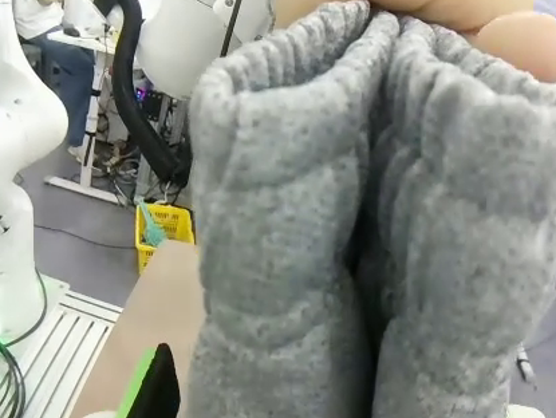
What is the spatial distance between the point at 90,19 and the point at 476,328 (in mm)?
2613

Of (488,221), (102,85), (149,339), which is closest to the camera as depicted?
(488,221)

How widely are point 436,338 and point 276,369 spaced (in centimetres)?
2.7

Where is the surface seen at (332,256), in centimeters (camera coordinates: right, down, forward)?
(0.8, 0.7, 7.4)

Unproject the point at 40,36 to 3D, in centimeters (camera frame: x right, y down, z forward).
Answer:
(-131.1, -93.8, 233.8)

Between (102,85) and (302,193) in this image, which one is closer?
(302,193)

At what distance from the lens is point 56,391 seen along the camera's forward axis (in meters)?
0.68

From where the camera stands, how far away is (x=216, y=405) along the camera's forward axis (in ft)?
0.27

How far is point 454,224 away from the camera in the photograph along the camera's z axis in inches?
2.39

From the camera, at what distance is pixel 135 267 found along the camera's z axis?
2.27 m

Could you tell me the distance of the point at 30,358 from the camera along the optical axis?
0.71 meters

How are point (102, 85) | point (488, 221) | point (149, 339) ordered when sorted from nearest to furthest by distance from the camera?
1. point (488, 221)
2. point (149, 339)
3. point (102, 85)

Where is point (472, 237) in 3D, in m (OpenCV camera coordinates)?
(0.025, 0.004, 0.060)

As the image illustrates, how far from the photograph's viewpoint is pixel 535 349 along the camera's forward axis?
2.32 meters

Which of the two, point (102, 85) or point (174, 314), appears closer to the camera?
point (174, 314)

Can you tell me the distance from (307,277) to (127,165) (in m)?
3.00

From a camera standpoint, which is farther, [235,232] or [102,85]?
[102,85]

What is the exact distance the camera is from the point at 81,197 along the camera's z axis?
2650 mm

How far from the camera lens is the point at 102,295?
2038 mm

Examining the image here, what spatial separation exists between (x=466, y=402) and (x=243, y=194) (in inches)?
1.84

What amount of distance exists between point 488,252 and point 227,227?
0.04m

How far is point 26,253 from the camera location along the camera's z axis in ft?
2.31

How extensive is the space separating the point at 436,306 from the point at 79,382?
2.552ft
